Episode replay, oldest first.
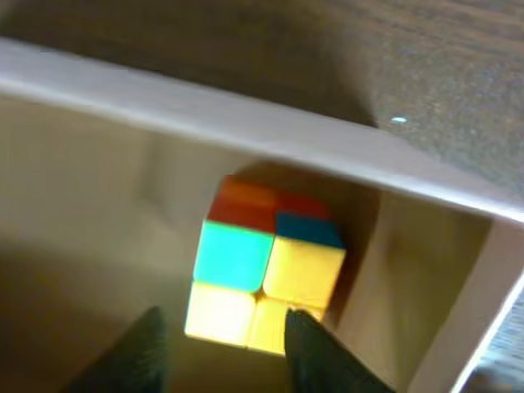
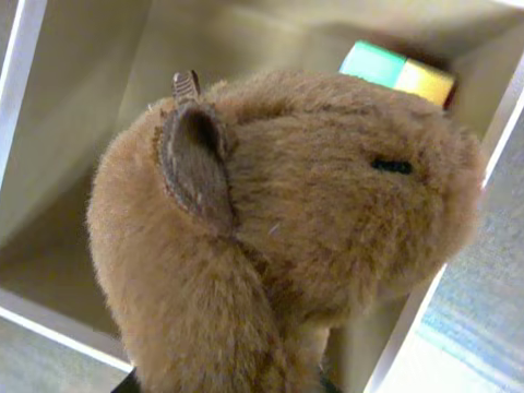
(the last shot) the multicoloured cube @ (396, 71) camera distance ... 7.0 in
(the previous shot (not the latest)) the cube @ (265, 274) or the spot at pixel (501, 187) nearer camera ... The cube @ (265, 274)
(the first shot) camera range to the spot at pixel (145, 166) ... 6.6 in
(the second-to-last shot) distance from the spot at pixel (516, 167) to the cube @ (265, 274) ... 4.9 in
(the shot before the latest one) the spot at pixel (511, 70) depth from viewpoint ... 6.1 in
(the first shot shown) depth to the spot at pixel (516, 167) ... 6.6 in
